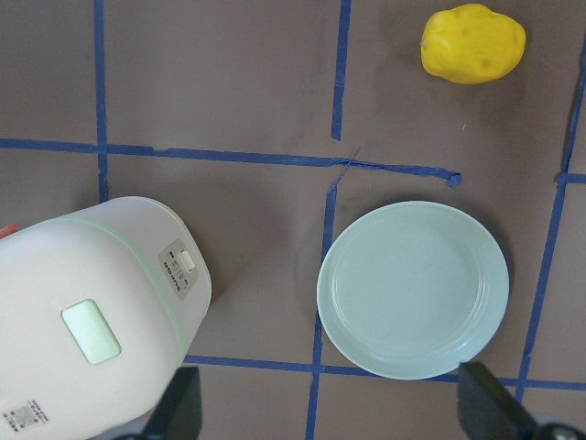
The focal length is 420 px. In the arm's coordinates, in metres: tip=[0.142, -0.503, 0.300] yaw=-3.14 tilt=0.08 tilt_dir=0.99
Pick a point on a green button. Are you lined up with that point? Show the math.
Green button: at (86, 323)
Going straight down, the gripper lands at: (319, 229)
Offset right in the image ≈ -0.160 m
Offset up in the image ≈ -0.030 m
Image right, in the arm's axes = (cos(yaw), sin(yaw)) = (cos(-3.14), sin(-3.14)) = (-1.000, -0.002)
Image up, in the arm's axes = (-sin(yaw), cos(yaw)) = (0.002, -1.000)
Move = offset right · image right + offset up · image up = -0.160 · (-1.000, -0.002) + (-0.030) · (0.002, -1.000) = (0.160, 0.030) m
New position = tip + move = (0.142, -0.503) + (0.160, 0.030) = (0.302, -0.473) m
Distance to move = √(0.160² + 0.030²) = 0.163 m
Lined up (within 0.02 m)? 0.163 ≥ 0.02, so no
